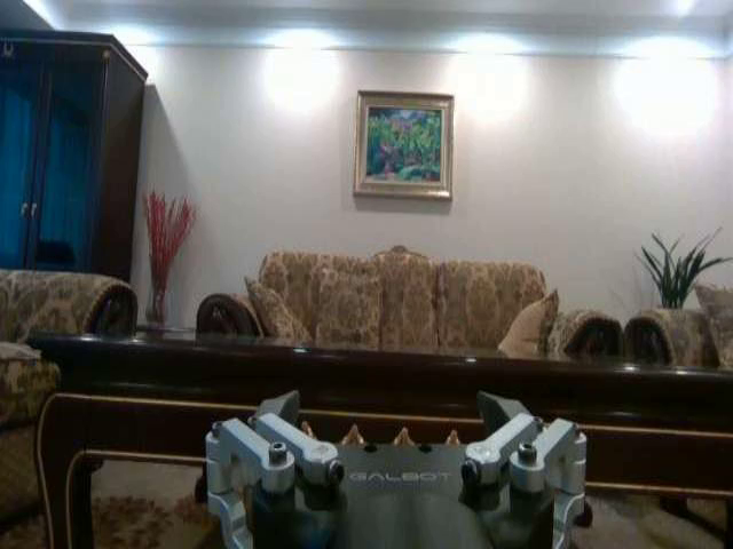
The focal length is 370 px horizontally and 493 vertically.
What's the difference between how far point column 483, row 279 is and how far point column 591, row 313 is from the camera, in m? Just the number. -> 0.66
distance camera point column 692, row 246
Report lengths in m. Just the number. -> 2.87
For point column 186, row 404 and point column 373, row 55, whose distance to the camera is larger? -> point column 373, row 55
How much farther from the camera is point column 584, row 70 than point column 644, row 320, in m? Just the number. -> 1.30
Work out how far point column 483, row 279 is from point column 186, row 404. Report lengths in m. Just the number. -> 2.13
